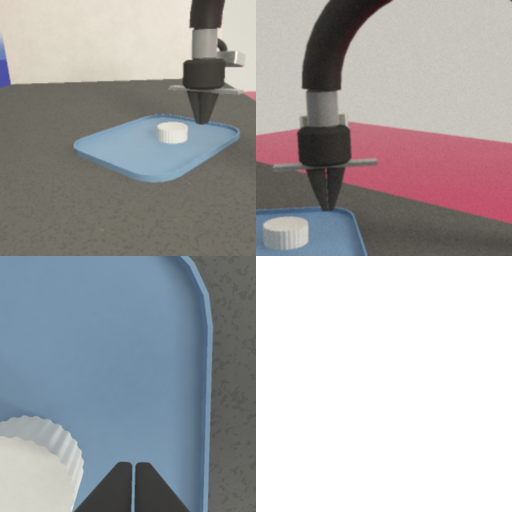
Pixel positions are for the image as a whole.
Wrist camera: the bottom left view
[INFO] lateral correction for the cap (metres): 0.052 to the left
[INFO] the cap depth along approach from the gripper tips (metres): 0.011
